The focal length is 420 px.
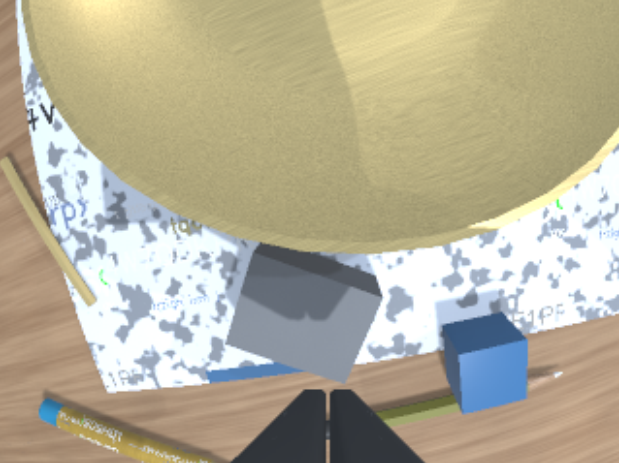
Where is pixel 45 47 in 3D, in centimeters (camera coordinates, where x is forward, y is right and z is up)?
(9.8, -7.5, 5.5)

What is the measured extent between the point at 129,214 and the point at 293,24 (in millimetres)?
88

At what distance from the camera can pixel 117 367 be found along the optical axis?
0.520ft

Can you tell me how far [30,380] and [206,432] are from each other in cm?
9.5

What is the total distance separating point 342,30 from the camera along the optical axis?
0.126 meters

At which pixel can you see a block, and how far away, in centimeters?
(303, 310), 12.4 centimeters

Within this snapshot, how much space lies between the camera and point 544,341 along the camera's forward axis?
0.148 metres

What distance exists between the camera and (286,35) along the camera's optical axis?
0.127m

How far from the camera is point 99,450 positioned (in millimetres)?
172

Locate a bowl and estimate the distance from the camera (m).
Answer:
[346,20], 0.125 m

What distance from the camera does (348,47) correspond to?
127 mm

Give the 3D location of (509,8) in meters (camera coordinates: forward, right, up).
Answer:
(0.118, 0.065, 0.078)

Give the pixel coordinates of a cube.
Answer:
(486, 361)

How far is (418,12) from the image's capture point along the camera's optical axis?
123mm

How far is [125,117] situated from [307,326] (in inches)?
3.25

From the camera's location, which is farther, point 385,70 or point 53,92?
point 385,70

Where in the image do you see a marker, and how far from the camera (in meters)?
(129, 442), 0.158 meters

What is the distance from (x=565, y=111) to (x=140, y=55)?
0.423ft

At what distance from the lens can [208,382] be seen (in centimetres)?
15.7
